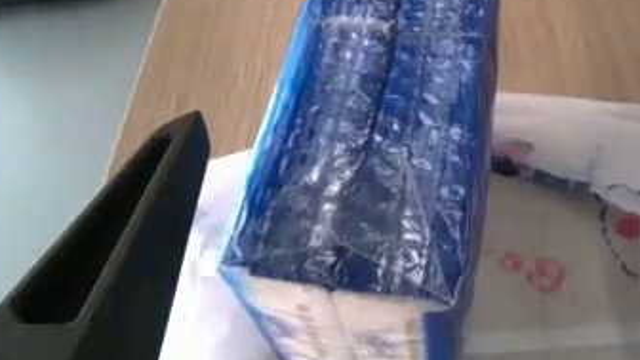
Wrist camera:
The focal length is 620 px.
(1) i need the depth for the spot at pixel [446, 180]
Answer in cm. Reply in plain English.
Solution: Looking through the camera, the spot at pixel [446, 180] is about 13.0 centimeters away.
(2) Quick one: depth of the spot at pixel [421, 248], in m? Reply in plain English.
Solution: The depth of the spot at pixel [421, 248] is 0.123 meters.
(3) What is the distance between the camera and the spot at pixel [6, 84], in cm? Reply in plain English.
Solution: The distance between the lens and the spot at pixel [6, 84] is 156.7 centimeters.
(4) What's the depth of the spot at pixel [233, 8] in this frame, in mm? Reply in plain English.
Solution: The distance between the lens and the spot at pixel [233, 8] is 416 millimeters.
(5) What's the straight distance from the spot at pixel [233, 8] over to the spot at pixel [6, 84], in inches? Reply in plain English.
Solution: The Euclidean distance from the spot at pixel [233, 8] to the spot at pixel [6, 84] measures 52.8 inches.
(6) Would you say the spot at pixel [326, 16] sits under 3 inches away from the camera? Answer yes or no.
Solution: No
